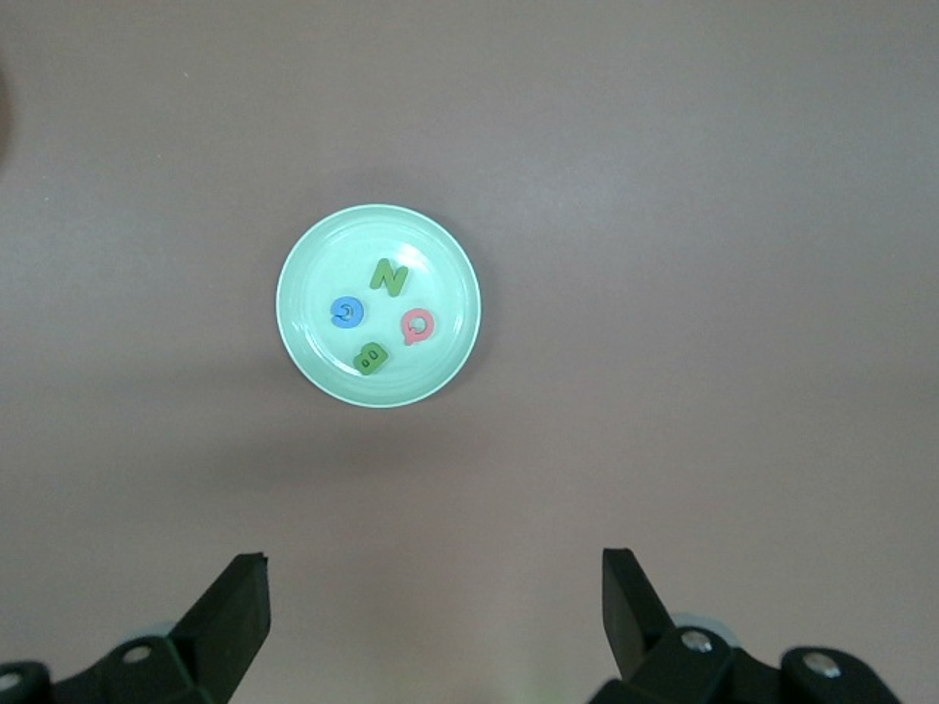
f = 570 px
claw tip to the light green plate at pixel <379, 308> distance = 43.1 cm.
